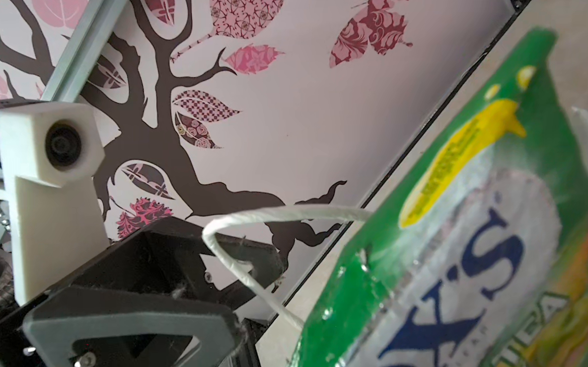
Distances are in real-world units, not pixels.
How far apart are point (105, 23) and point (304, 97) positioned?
0.886 ft

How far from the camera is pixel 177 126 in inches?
19.32

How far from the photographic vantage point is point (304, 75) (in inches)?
20.45

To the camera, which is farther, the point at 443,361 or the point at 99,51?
the point at 99,51

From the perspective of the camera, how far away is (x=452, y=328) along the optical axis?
67mm

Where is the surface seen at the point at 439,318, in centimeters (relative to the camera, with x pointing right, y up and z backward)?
(2.9, -2.5, -6.6)

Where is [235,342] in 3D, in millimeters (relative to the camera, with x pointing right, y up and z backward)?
(-22, -56, -126)

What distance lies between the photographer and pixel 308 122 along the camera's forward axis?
1.814 ft

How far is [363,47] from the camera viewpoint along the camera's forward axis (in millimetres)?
531

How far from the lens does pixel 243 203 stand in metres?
0.577

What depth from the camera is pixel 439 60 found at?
0.579m

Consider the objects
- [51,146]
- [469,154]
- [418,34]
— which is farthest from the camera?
[418,34]

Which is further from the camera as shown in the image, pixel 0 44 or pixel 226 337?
pixel 0 44

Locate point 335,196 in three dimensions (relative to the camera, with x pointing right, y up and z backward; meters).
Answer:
(0.077, -0.023, -0.630)

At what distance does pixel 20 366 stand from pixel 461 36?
2.158 ft

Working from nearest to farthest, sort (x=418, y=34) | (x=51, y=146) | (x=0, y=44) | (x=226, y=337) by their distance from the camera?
1. (x=226, y=337)
2. (x=51, y=146)
3. (x=0, y=44)
4. (x=418, y=34)

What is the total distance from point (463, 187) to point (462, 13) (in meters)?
0.604

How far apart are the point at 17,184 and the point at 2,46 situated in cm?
35.4

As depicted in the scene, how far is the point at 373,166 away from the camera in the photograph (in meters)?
0.629

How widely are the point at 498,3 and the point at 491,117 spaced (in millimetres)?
643

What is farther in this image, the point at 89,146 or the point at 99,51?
the point at 99,51

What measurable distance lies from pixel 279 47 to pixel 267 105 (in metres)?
0.076

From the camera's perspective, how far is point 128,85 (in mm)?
450
